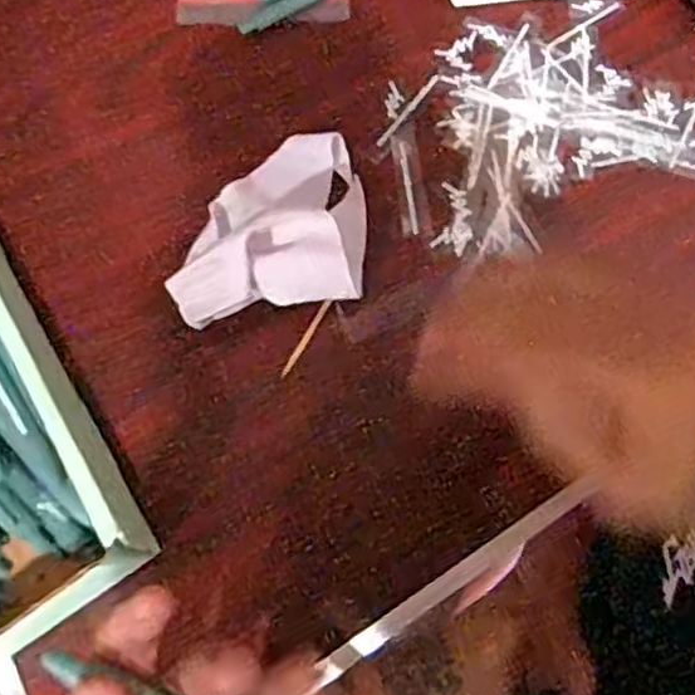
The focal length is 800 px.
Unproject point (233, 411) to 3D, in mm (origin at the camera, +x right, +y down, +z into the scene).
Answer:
(-52, 29, 397)

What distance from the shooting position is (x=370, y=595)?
0.374 m

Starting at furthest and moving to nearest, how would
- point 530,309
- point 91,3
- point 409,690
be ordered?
point 91,3 > point 530,309 > point 409,690

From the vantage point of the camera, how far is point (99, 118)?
0.435 metres

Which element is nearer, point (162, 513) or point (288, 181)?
point (162, 513)

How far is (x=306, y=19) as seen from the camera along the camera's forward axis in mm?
453

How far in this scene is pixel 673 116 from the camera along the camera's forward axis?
426 millimetres

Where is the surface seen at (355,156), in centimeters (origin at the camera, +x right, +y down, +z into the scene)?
(0.4, -10.6, 43.4)

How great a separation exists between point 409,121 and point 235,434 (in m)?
0.192

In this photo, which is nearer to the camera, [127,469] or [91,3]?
[127,469]

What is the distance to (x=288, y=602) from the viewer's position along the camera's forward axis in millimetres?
367

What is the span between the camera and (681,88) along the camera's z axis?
1.415 feet

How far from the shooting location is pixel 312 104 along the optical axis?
44.6 centimetres

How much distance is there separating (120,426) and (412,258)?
6.32 inches

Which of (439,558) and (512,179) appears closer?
(439,558)

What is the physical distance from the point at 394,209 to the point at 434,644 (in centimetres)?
21.1

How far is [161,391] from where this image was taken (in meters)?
0.402

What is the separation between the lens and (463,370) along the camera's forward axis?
403 millimetres

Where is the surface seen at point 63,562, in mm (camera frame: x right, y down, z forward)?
(-118, 89, 376)

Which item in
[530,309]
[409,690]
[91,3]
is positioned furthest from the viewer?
[91,3]

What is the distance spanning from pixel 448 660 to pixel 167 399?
6.91 inches

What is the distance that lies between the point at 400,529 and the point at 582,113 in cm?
24.5

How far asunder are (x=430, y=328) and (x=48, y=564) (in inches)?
7.72
